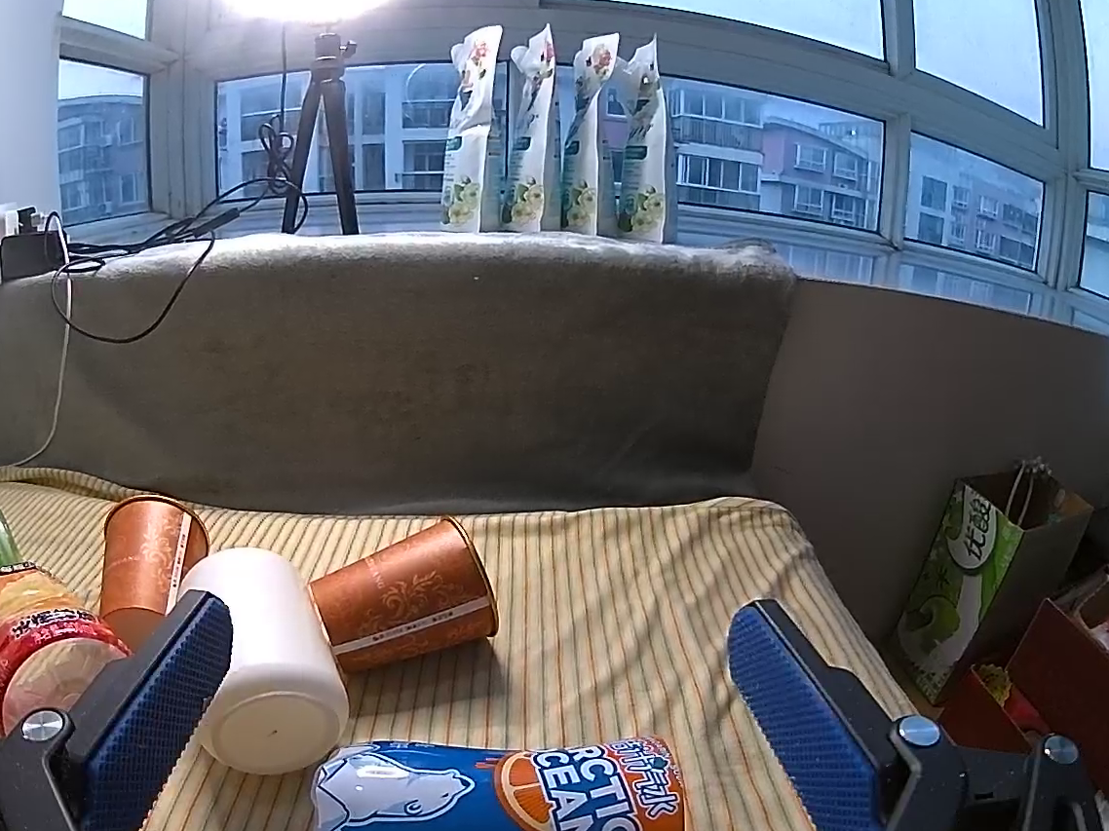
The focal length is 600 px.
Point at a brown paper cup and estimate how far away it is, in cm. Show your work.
Location: (421, 594)
Endpoints: (385, 549), (425, 652)
Apparent size = sqrt((425 - 385)^2 + (652 - 549)^2) = 110 px
Real size: about 5.7 cm
Depth = focal length * real size / apparent size = 600 * 5.7 / 110 = 31.1 cm
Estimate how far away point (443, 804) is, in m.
0.163
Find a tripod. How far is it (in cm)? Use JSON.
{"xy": [334, 54], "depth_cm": 46.5}
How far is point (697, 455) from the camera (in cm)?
48.9
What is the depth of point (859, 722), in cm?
6.5
